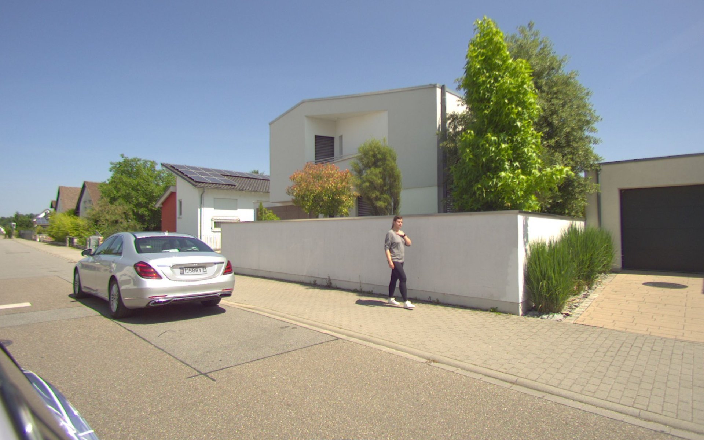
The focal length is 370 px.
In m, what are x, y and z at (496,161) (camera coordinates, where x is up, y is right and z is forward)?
(1.04, 2.78, 6.80)

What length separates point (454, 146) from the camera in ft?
35.5

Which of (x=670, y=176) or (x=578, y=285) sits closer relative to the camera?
(x=578, y=285)

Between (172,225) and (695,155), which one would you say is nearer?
(695,155)

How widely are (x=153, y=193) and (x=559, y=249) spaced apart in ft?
140

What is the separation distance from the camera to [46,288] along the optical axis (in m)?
10.9

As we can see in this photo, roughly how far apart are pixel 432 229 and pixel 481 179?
1.33m

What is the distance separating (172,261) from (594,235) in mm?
8342

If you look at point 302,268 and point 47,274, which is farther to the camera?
point 47,274

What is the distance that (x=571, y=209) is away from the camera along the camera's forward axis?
31.0 ft

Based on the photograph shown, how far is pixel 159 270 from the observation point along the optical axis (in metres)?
5.39

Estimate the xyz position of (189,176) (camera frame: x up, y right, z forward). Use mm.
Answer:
(2909, -11164, 25896)

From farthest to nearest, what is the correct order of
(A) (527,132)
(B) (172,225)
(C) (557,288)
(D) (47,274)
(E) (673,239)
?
(B) (172,225) → (D) (47,274) → (E) (673,239) → (A) (527,132) → (C) (557,288)

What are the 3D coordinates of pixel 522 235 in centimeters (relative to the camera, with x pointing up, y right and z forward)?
(-27, 298, 620)

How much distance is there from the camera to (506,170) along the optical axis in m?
6.71

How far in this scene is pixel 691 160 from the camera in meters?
9.07

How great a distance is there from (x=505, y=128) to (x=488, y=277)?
271cm

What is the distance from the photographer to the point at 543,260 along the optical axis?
250 inches

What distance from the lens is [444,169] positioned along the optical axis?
39.9 feet

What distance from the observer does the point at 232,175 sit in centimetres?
2998

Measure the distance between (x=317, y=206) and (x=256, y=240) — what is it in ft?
7.49

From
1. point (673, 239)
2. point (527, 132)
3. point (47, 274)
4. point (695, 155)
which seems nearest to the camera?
point (527, 132)

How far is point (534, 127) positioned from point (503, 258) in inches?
95.2
